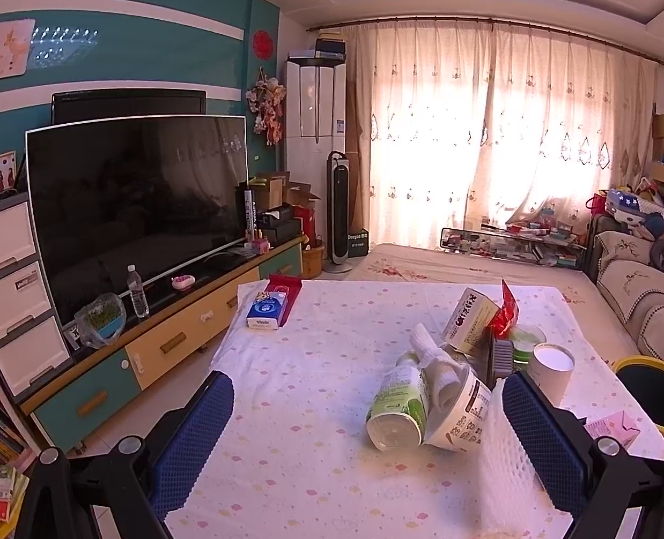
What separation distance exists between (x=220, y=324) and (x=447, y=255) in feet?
5.883

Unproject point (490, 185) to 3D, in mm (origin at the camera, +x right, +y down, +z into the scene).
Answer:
(1431, -788, 2725)

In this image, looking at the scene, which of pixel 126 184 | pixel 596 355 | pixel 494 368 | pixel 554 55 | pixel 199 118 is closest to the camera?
pixel 494 368

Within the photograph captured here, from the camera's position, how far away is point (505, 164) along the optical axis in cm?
259.8

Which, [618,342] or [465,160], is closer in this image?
[618,342]

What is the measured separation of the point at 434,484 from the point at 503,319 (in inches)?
9.17

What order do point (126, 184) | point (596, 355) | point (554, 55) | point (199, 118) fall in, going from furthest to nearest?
1. point (554, 55)
2. point (199, 118)
3. point (126, 184)
4. point (596, 355)

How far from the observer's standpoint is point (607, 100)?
6.214ft

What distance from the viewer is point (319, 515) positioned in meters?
0.239

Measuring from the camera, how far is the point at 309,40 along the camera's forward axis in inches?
115.12

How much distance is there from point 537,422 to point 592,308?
85.24 inches

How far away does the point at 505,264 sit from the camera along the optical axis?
2.324m

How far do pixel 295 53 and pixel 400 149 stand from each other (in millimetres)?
1327

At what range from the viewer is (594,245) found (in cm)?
201.6

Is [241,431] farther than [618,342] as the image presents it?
No

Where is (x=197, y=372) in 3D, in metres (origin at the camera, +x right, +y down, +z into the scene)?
(-0.704, 0.515, 1.552)

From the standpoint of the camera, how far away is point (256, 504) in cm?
24.9

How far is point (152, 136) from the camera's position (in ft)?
4.873

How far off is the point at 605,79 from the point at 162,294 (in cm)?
377.7

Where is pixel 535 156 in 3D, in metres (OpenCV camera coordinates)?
(1.782, -1.042, 2.433)

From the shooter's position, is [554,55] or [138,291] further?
[554,55]

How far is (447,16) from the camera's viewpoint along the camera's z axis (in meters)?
2.263

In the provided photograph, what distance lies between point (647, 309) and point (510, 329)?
1.509m
